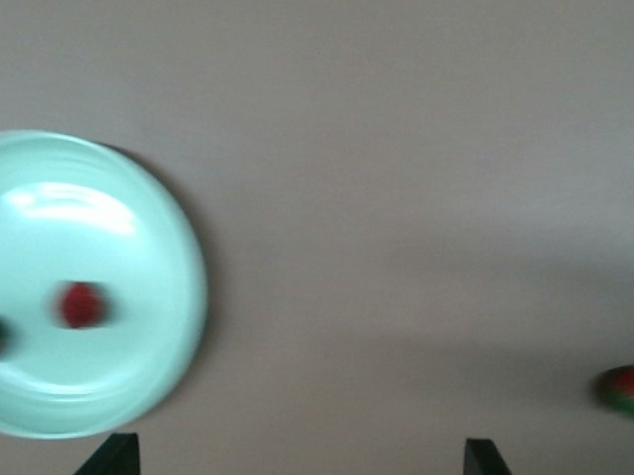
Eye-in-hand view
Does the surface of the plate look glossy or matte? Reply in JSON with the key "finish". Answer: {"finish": "glossy"}
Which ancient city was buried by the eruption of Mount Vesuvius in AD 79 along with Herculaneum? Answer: The Roman city of Pompeii was buried by that eruption.
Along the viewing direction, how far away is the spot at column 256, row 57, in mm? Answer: It's roughly 365 mm from the lens.
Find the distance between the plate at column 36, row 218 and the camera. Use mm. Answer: 371 mm from the camera.
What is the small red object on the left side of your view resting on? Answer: A pale mint-green plate
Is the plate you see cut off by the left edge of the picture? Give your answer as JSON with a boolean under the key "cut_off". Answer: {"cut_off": true}
